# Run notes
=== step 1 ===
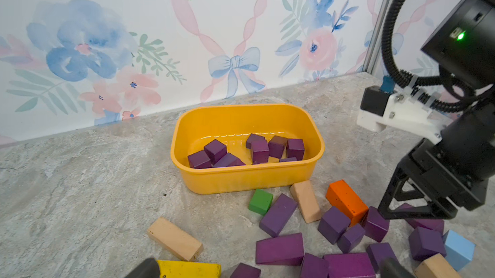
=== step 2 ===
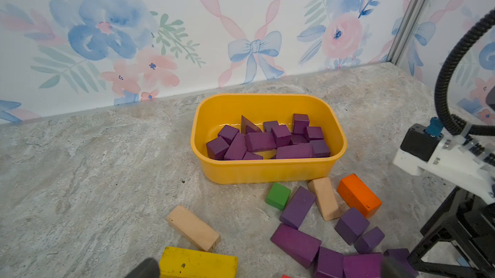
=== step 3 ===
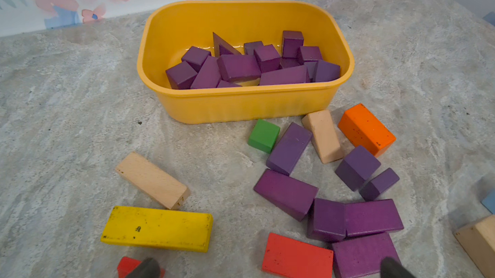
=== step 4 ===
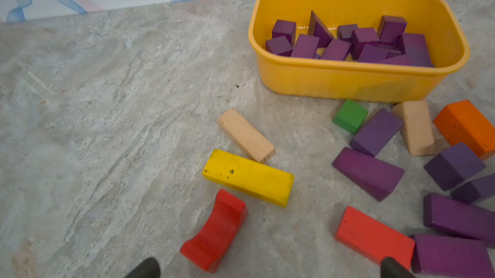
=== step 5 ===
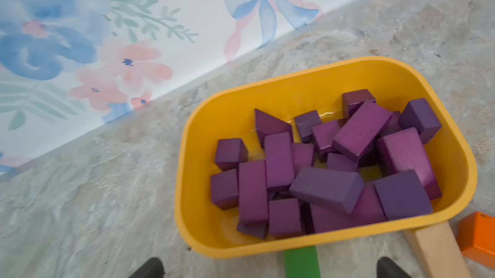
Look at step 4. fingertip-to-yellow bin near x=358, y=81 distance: 21.7 cm.
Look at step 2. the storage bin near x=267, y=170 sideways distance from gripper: 0.5 cm left.
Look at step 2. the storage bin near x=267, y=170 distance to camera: 34.0 cm.
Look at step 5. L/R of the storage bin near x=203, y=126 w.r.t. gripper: Left.
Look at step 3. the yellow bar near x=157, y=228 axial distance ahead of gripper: 8.4 cm.
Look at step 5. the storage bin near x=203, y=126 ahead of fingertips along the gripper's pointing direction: 17.2 cm.
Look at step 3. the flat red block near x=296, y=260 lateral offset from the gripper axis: 2.2 cm right.
